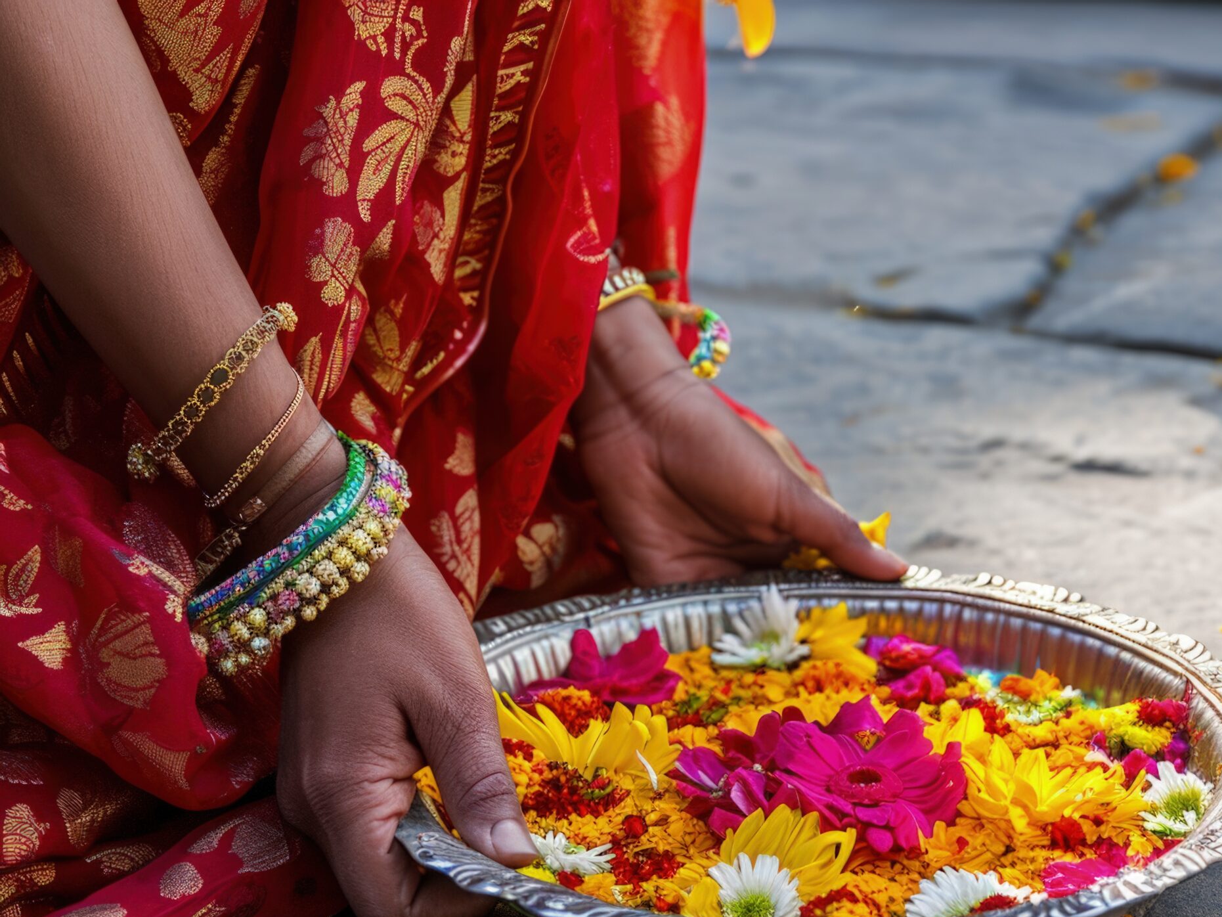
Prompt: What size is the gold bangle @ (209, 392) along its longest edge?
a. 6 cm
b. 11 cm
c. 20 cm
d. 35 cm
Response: a

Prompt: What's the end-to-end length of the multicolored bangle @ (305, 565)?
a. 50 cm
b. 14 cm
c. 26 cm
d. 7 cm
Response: d

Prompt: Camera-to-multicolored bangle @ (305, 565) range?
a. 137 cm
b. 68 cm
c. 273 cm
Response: b

